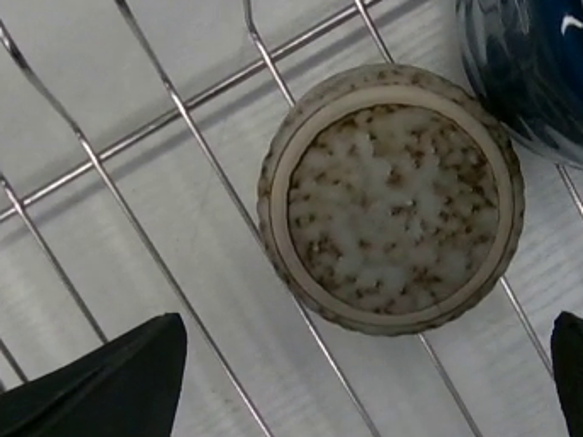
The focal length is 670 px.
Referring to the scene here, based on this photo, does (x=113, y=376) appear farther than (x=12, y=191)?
No

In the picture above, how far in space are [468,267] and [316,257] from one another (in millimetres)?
37

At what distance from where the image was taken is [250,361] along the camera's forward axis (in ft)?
0.78

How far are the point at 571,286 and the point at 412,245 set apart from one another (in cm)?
8.9

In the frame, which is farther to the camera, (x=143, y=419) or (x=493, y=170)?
(x=493, y=170)

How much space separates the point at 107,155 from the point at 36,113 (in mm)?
46

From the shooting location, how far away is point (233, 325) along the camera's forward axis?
23.8 centimetres

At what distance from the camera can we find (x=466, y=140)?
153 mm

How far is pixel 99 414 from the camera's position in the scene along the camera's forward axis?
107 millimetres

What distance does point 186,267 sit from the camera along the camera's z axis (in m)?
0.24

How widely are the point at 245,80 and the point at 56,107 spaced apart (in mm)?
72

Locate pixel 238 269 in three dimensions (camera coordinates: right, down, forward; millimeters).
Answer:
(-18, 18, 235)

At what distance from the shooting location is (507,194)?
0.15 meters

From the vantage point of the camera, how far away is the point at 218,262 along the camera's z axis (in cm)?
23.6

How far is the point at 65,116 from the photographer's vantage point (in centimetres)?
23.7

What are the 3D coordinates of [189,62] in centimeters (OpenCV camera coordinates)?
(-3.3, -5.2, 22.9)

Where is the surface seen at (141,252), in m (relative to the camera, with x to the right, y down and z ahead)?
(-0.051, 0.012, 0.240)

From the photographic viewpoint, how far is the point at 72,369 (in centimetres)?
11.4

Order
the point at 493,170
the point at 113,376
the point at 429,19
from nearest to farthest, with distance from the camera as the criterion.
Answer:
1. the point at 113,376
2. the point at 493,170
3. the point at 429,19

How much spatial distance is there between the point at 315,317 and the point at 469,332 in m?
0.05

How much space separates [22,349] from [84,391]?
16.4 cm

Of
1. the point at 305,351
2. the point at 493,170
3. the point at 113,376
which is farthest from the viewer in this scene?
the point at 305,351

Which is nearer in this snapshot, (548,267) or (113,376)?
(113,376)
